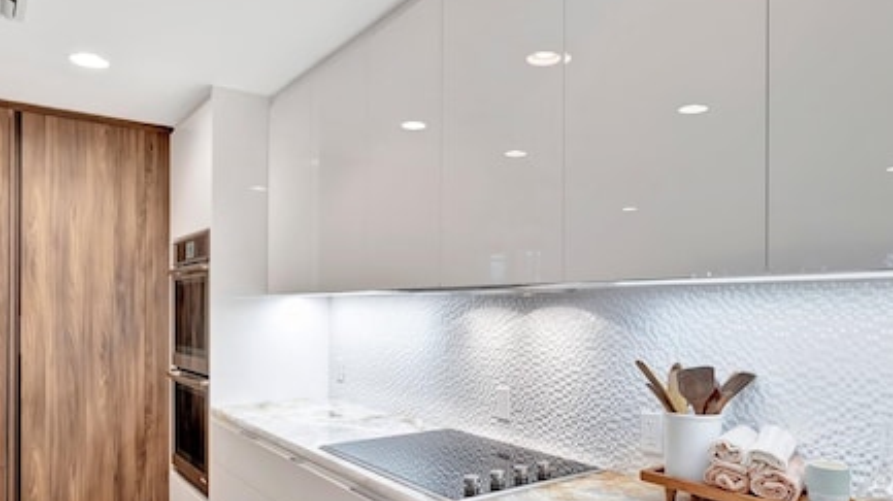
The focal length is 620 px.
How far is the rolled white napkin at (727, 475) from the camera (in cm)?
137.4
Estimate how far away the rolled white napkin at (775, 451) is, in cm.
134.5
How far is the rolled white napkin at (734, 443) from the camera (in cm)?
140.5
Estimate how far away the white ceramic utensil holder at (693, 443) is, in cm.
146.9
